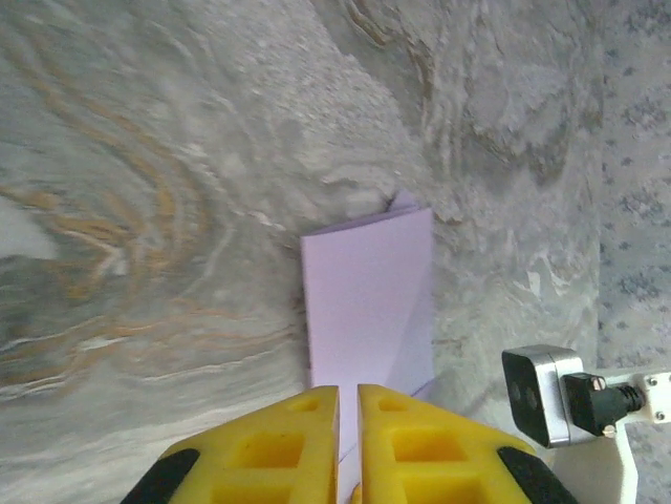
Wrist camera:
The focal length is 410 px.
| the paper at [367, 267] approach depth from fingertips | 4.0 inches |
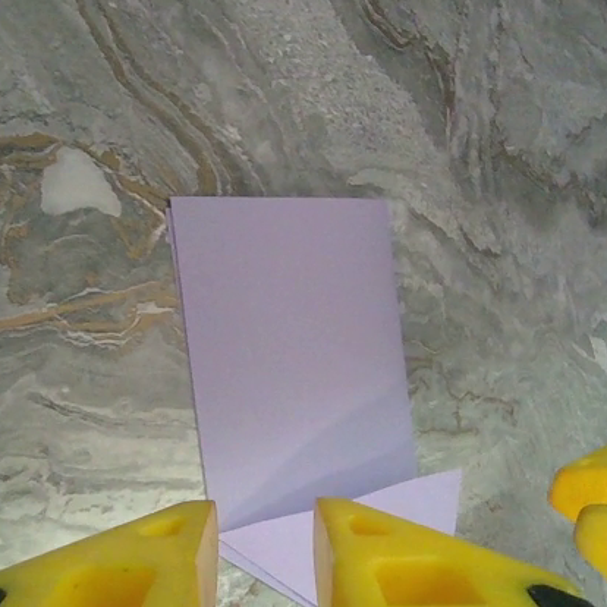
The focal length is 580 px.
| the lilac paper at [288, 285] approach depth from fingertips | 4.4 inches |
